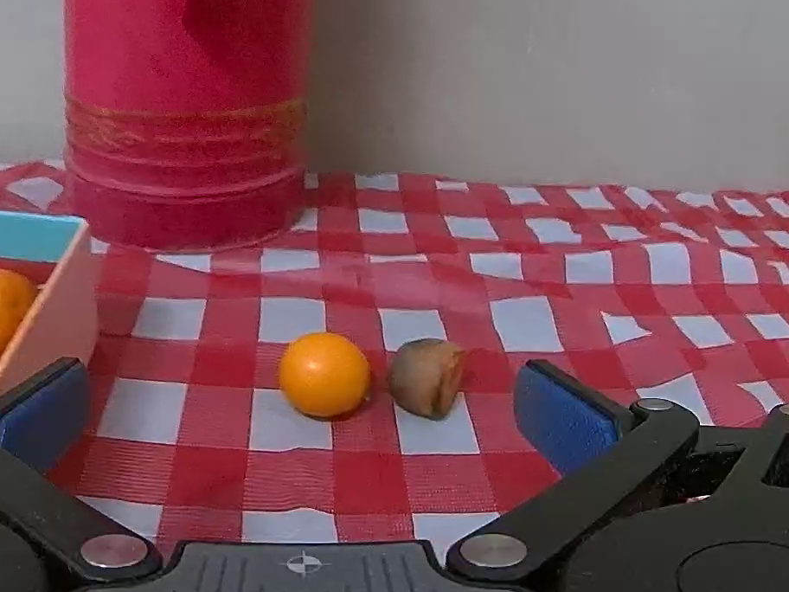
- the orange fruit @ (x=326, y=374) grasp width: 3.4 centimetres
- the dark wrinkled fruit @ (x=426, y=370) depth from viewpoint: 23.1 centimetres
